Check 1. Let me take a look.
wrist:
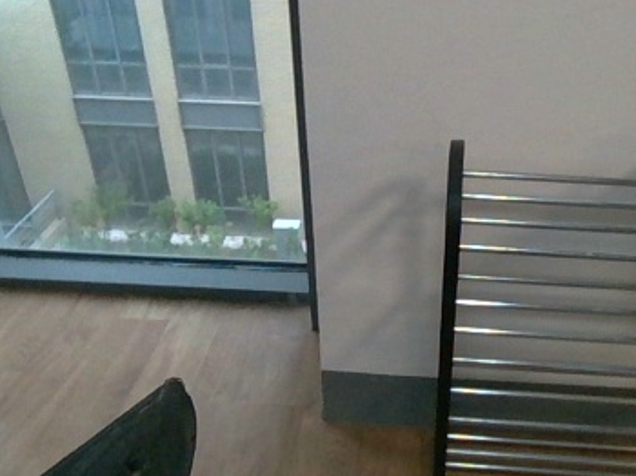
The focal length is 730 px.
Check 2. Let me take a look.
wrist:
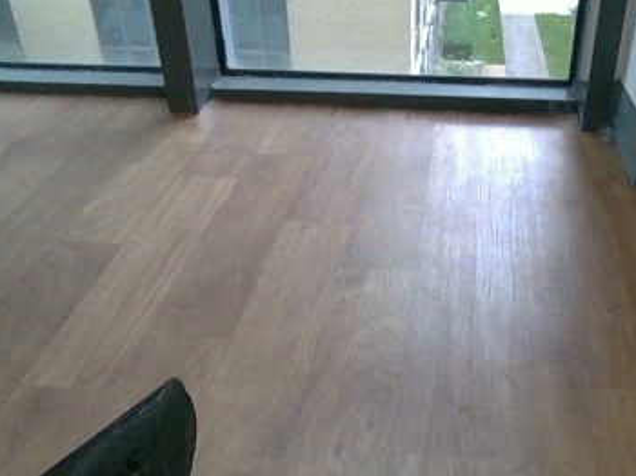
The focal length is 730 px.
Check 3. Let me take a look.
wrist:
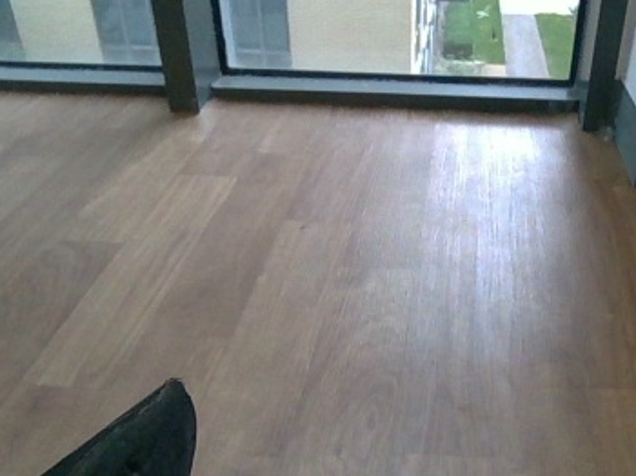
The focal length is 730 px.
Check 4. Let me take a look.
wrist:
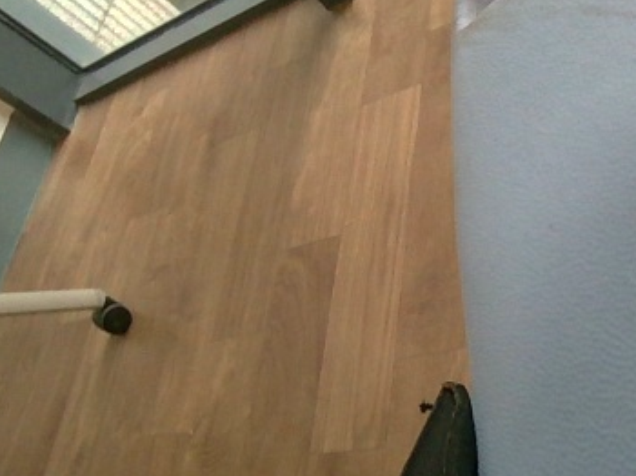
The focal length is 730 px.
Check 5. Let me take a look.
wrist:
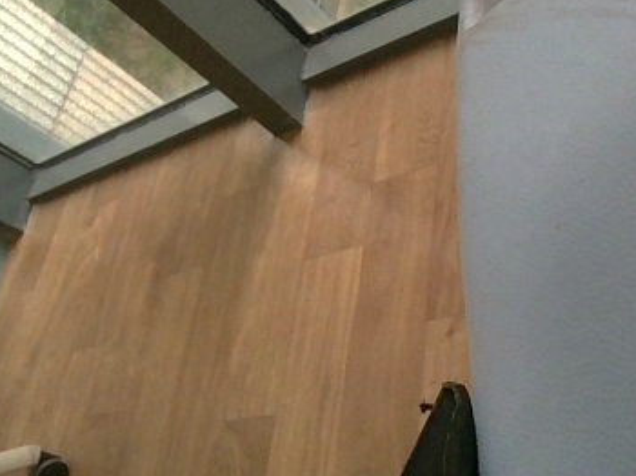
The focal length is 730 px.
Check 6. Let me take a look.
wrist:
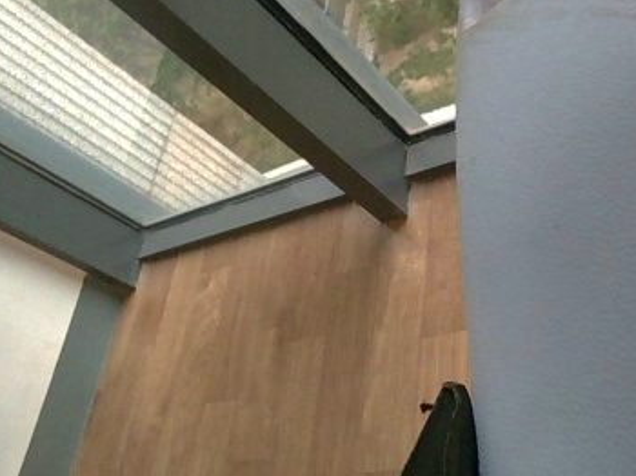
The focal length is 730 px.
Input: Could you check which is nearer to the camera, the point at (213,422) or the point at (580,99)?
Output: the point at (580,99)
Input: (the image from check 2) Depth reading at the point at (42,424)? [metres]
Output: 0.8 metres
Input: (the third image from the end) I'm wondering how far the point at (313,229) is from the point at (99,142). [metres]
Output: 0.8 metres
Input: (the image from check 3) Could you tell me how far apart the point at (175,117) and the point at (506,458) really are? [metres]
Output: 1.1 metres
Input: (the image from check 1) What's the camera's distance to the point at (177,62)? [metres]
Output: 1.4 metres
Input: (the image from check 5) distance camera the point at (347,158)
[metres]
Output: 1.1 metres
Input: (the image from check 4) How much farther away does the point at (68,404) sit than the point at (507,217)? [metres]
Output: 1.1 metres
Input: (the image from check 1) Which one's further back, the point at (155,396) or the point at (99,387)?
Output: the point at (99,387)
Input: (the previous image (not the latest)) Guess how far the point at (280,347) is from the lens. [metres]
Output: 0.9 metres
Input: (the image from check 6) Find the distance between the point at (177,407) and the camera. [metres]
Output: 1.4 metres
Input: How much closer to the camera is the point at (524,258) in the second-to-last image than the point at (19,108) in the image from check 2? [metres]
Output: 1.5 metres
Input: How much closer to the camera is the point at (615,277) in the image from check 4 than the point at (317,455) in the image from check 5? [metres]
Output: 0.8 metres
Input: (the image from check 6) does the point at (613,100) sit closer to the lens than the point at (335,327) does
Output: yes
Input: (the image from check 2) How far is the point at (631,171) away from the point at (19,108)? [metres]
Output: 1.2 metres
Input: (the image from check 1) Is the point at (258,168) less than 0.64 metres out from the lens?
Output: no
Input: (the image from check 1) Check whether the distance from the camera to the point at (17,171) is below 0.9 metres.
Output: no
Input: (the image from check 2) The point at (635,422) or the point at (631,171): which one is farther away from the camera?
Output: the point at (631,171)
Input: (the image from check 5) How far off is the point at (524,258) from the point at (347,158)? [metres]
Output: 1.0 metres
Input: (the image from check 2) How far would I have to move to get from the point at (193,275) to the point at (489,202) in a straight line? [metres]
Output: 0.5 metres
